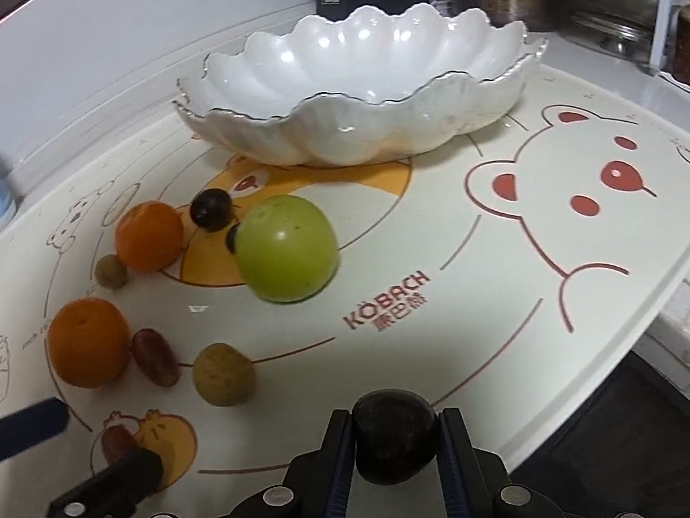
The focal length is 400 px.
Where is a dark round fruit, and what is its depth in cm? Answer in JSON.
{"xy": [393, 444], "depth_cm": 10.6}
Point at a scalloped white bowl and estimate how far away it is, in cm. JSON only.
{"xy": [357, 85], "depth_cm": 32.5}
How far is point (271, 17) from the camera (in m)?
0.447
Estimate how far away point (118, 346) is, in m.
0.158
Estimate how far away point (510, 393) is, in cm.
15.1
